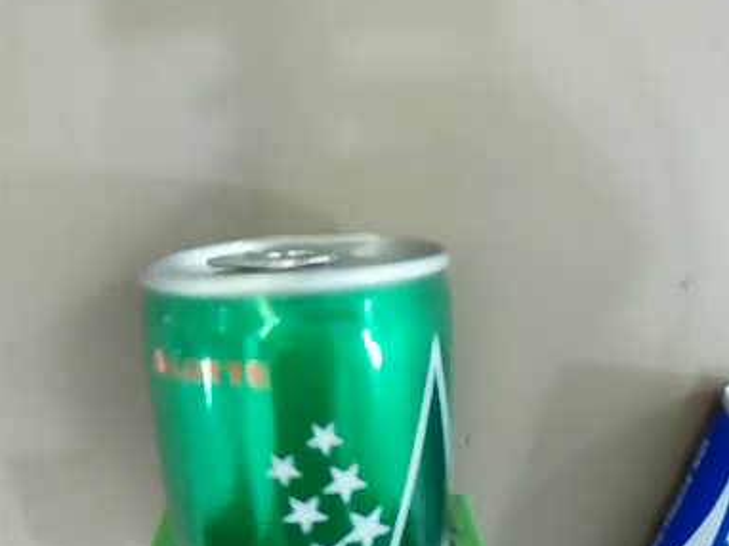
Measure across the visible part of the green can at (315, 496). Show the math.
Physical span ≈ 5.1 cm
Edges: (168, 499), (448, 494)
Apparent span = √((448 − 168)² + (499 − 494)²) = 280 px
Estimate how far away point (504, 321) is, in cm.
15.1
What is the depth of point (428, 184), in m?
0.136
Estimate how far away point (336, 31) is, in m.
0.121
